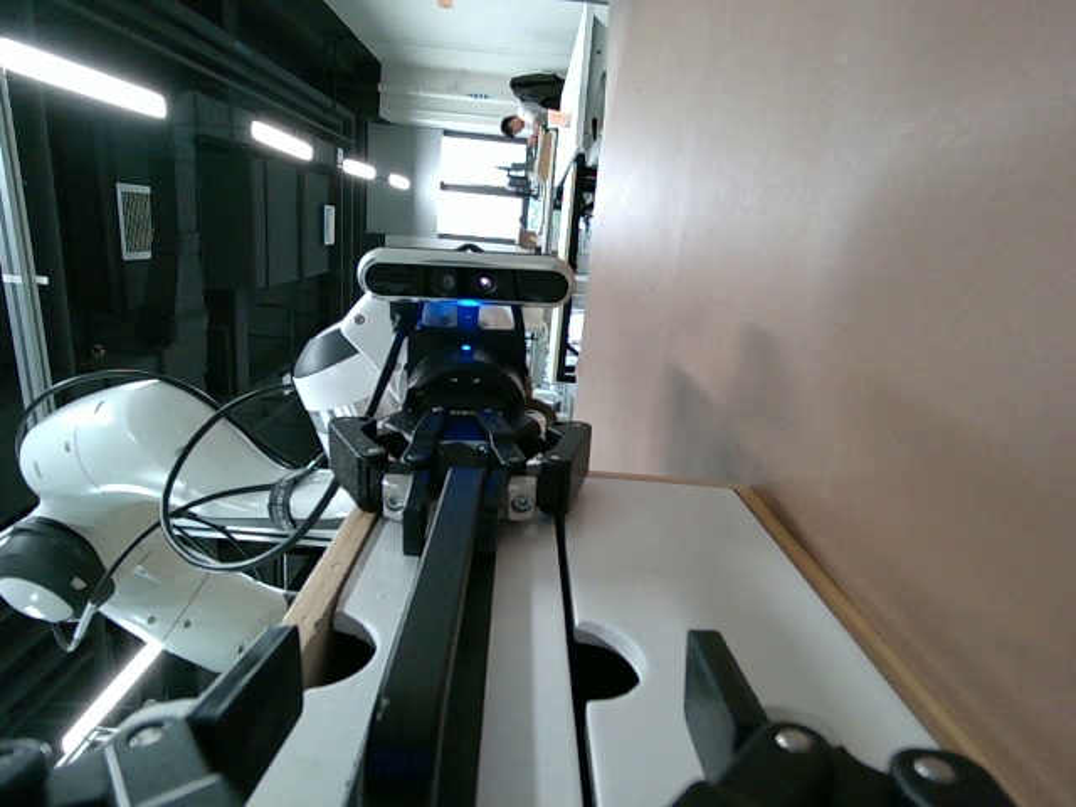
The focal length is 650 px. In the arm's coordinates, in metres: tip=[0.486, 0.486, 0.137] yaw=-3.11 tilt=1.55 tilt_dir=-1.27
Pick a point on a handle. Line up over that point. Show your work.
Handle: at (443, 624)
Spot straight below the gripper: (1018, 672)
Gap right in the picture ≈ 0.007 m (as if seen from straight overhead; perspective puts the point's pixel left of the landing spot)
Gap up in the picture ≈ -0.002 m
Picture right, in the arm's axes = (cos(yaw), sin(yaw)) = (cos(-3.11), sin(-3.11)) = (-1.000, -0.032)
Picture up, in the arm's axes = (-sin(yaw), cos(yaw)) = (0.032, -1.000)
Move = gap right × picture right + gap up × picture up = 0.007 × (-1.000, -0.032) + (-0.002) × (0.032, -1.000) = (-0.007, 0.002) m
Target = tip + move = (0.486, 0.486) + (-0.007, 0.002) = (0.479, 0.488) m
Length of the move = √((-0.007)² + 0.002²) = 0.007 m
Lined up before the move (within 0.02 m)? 0.007 < 0.02, so yes
